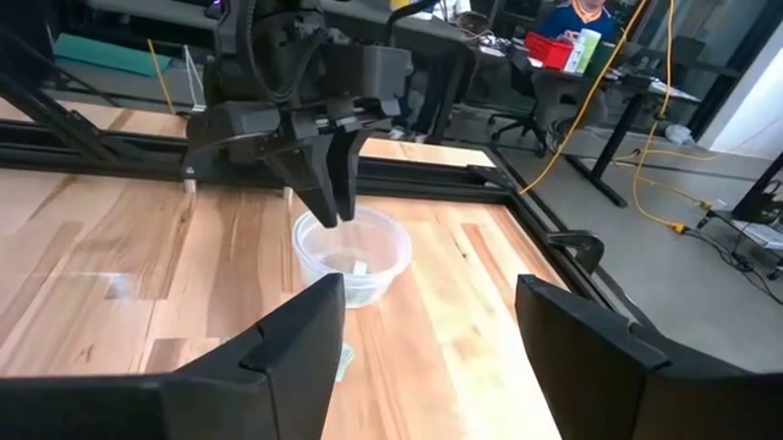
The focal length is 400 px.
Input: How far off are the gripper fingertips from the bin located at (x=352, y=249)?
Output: I'd put it at 295 millimetres.
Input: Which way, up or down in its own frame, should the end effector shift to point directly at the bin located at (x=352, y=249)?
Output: It's down.
